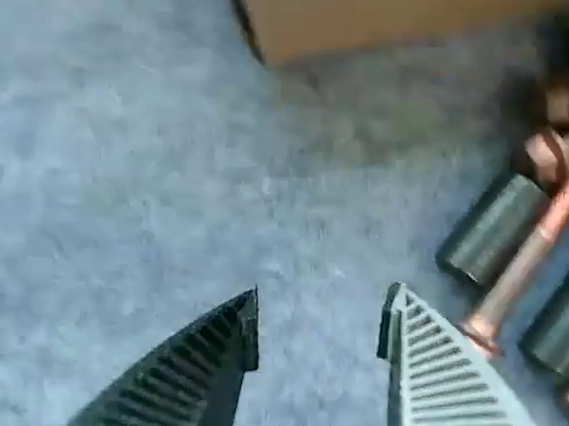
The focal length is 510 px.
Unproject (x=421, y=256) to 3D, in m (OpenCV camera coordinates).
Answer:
(0.045, 0.014, 0.165)

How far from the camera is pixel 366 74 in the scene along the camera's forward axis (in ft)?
0.567

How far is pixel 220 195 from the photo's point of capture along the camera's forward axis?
174 millimetres

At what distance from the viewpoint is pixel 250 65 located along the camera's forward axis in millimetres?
177

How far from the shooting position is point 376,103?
0.562 ft

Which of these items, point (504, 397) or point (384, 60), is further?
point (384, 60)

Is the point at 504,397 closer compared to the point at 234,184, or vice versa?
the point at 504,397

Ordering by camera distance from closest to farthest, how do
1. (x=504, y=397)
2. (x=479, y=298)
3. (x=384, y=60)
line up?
(x=504, y=397), (x=479, y=298), (x=384, y=60)

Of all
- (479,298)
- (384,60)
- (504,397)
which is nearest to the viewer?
(504,397)

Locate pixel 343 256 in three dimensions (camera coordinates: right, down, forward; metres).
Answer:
(0.019, 0.014, 0.168)

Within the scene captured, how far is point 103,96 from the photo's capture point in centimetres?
18.2

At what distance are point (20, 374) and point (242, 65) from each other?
0.433ft

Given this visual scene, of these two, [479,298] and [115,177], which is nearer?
[479,298]

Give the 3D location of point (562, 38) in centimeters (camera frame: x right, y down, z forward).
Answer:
(9.0, -5.6, 16.7)

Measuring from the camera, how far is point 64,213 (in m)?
0.178

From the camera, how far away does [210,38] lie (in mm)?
180

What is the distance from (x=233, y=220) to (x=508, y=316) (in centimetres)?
9.4

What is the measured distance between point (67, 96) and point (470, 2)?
137 millimetres

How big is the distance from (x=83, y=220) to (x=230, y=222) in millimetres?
52

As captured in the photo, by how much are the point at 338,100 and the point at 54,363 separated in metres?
0.132

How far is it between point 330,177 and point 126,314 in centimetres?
8.4

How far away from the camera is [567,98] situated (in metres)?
0.151

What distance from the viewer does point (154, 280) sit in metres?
0.173
